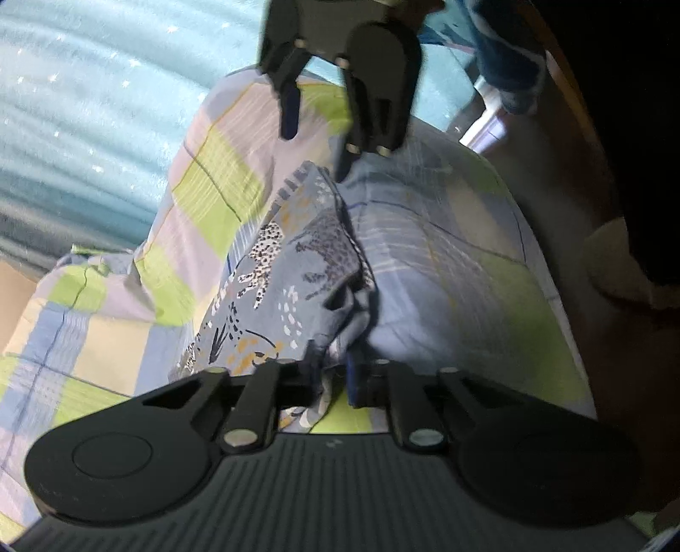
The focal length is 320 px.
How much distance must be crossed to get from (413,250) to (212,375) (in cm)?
16.0

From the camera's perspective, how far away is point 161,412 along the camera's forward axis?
63mm

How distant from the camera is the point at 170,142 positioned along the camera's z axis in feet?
1.973

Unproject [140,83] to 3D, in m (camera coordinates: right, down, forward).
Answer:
(-0.420, -0.406, 0.498)

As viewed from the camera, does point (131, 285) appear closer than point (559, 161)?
No

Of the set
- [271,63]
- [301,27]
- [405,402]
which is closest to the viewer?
[405,402]

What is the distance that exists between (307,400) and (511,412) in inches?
2.40

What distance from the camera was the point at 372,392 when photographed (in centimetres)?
9.2

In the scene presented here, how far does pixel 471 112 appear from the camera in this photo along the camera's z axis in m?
0.645

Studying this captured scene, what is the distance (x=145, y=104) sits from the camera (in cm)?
53.1

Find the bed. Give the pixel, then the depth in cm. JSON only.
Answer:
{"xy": [446, 263], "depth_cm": 22.0}

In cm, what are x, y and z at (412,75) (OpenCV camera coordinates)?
(3.8, -9.7, 13.1)

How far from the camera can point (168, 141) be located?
1.967 feet

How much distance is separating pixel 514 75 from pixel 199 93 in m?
0.593

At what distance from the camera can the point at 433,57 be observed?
0.568 meters

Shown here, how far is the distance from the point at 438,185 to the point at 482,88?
1.809 feet

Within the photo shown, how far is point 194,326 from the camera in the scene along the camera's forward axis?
542mm
